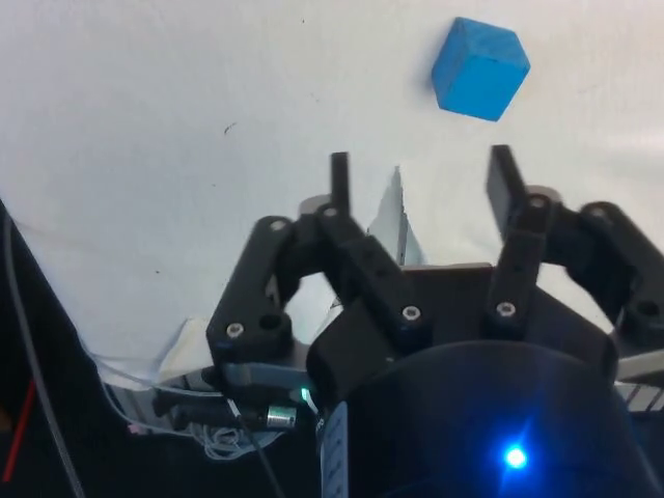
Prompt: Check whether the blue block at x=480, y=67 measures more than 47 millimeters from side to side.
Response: Yes

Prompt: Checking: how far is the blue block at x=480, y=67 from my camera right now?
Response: About 44.6 centimeters

